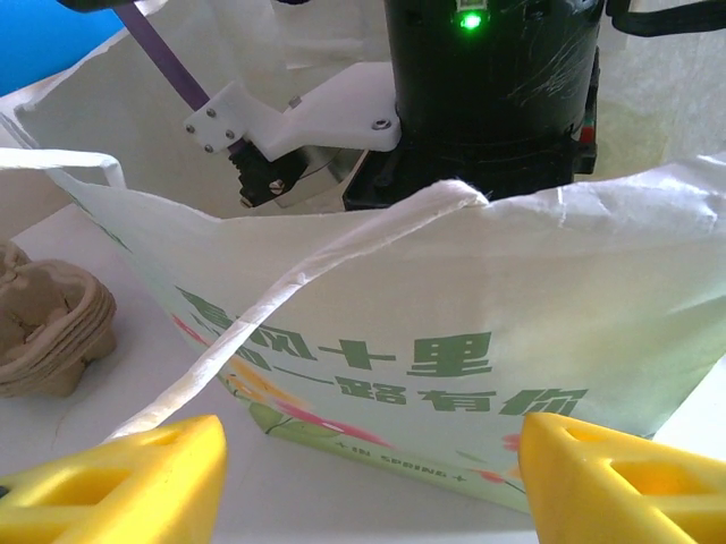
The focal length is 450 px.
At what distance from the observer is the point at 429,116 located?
127 millimetres

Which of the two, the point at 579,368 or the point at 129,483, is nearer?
the point at 129,483

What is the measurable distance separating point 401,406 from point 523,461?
86 mm

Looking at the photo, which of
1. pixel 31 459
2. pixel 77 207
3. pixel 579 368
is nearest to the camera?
pixel 579 368

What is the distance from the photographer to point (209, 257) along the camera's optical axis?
122 mm

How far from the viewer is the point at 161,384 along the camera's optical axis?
1.159 ft

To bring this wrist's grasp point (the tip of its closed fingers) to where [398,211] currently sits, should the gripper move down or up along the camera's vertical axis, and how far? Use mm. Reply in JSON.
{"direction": "up", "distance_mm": 47}

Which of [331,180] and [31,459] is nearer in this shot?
[331,180]

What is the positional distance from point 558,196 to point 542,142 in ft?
0.17

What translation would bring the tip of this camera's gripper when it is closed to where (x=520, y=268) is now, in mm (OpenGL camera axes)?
(31, 36, 0)

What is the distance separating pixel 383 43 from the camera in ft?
0.66

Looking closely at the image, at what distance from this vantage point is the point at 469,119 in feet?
0.40

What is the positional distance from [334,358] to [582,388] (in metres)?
0.08

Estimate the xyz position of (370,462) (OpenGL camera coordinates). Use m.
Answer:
(0.004, -0.122, -0.282)

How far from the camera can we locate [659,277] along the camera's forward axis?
0.09 metres

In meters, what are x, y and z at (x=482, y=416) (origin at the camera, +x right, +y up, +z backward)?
(0.043, -0.053, -0.162)

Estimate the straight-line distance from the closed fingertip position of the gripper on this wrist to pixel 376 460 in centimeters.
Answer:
19.9

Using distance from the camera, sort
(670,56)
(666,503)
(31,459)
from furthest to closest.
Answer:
(31,459), (670,56), (666,503)

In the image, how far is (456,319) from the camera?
0.380ft

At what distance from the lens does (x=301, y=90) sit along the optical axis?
0.749 feet

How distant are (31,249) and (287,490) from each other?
0.43 m

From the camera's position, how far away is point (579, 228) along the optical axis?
0.08 m

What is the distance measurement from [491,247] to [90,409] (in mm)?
371

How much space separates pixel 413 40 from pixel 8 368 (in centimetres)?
34.0

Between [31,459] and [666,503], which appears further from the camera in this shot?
[31,459]

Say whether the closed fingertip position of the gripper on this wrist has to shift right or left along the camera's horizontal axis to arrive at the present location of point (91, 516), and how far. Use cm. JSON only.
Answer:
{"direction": "left", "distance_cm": 3.7}

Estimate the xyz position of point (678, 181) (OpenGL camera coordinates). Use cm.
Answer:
(5.3, 1.5, -7.4)
